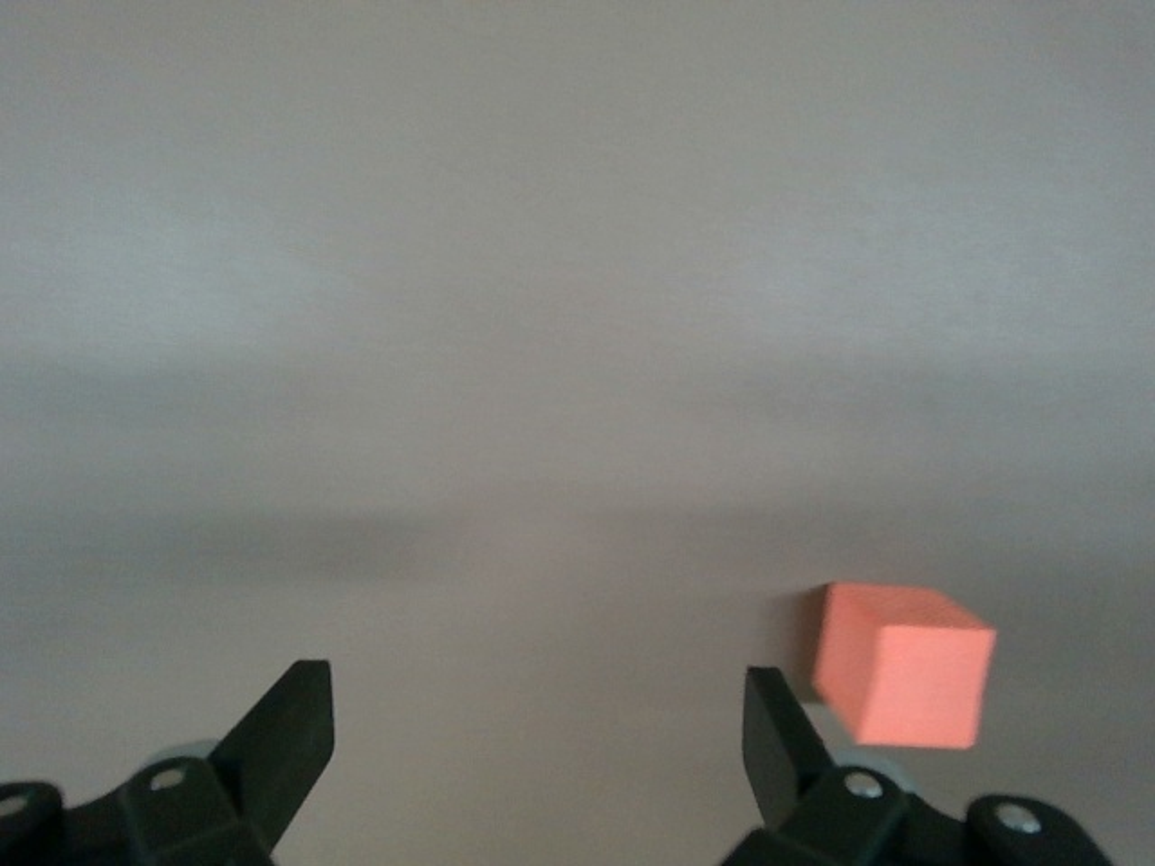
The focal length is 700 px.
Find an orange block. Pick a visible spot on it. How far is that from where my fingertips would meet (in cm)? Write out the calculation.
Where the fingertips would meet: at (539, 705), depth ≈ 16.4 cm
Orange block: at (905, 654), depth ≈ 33.5 cm
Forward = object depth − fingertip depth = 33.5 − 16.4 = 17.1 cm
Right of the fingertips ≈ 16.6 cm
Down from the fingertips ≈ 4.1 cm
Total distance = √(forward² + right² + down²) = √(17.1² + 16.6² + 4.1²) = 24.2 cm
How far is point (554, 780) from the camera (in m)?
0.401
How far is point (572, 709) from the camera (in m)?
0.394
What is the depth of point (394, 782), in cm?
39.6
